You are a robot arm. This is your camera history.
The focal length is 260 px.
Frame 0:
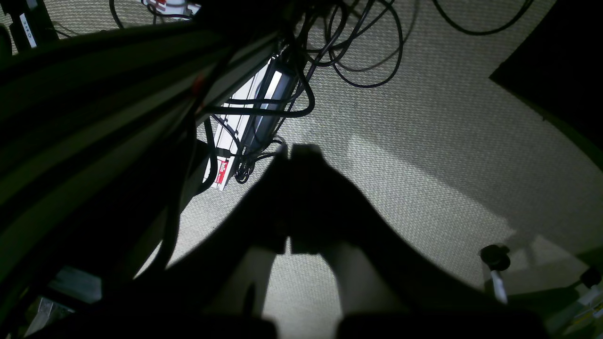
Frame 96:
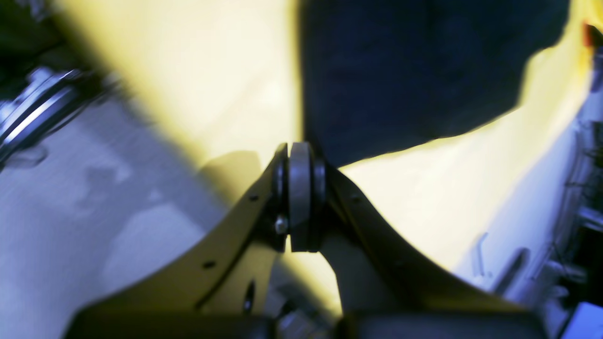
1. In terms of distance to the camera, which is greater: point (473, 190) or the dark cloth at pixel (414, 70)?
Point (473, 190)
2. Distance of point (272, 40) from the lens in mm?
Roughly 162 millimeters
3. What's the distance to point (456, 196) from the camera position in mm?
Roughly 328 millimeters
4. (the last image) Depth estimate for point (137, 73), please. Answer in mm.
Roughly 129 millimeters
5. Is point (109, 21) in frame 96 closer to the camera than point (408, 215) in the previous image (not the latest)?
Yes
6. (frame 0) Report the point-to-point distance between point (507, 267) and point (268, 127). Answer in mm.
Roughly 828 millimeters
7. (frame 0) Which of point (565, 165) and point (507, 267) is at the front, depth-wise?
Point (565, 165)
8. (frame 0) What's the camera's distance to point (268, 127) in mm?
Roughly 596 millimeters
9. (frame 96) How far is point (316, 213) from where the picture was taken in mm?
Roughly 95 millimeters
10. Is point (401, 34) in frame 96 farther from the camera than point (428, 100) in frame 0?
No
